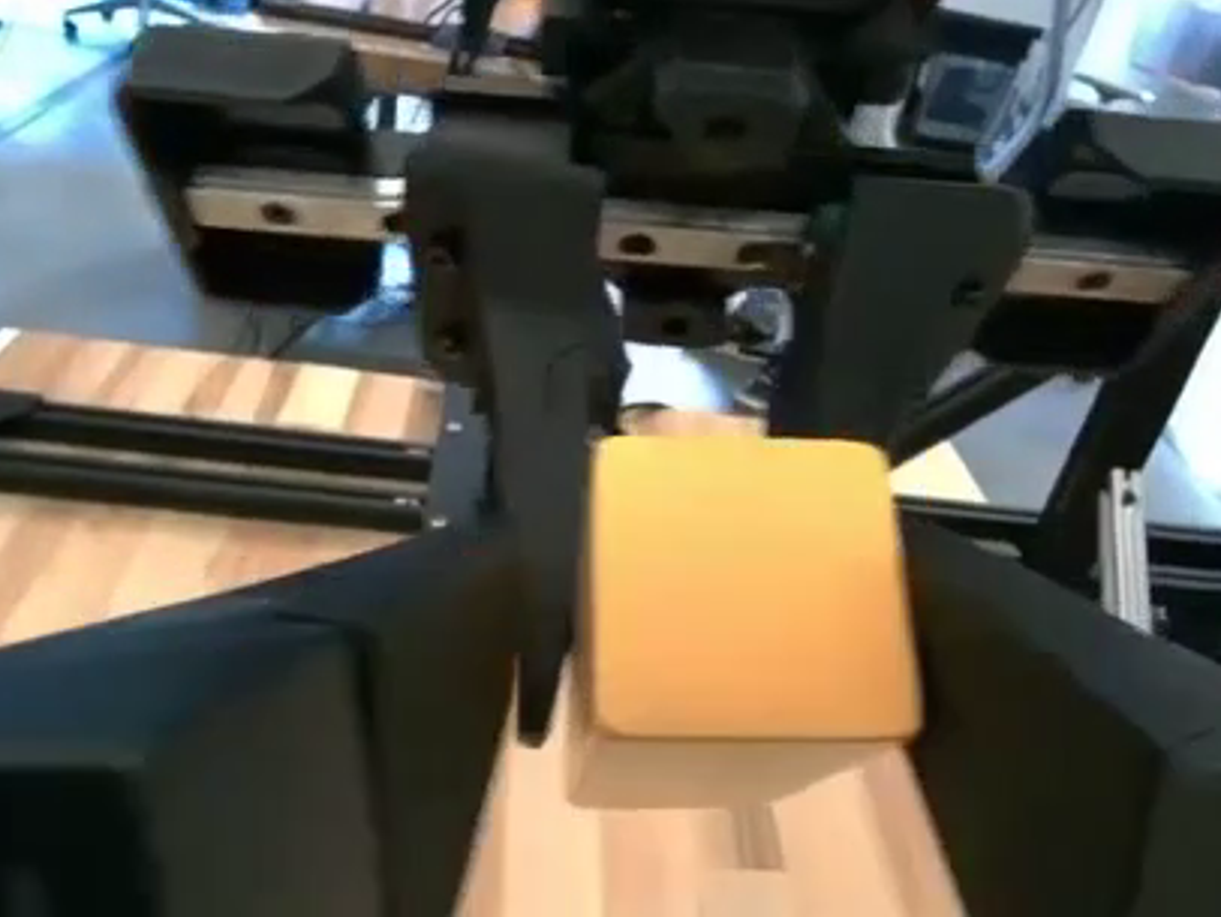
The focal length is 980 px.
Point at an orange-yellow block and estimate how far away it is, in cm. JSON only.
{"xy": [747, 656], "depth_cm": 8.6}
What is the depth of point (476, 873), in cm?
42.4
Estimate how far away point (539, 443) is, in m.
0.133
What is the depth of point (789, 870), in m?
0.451
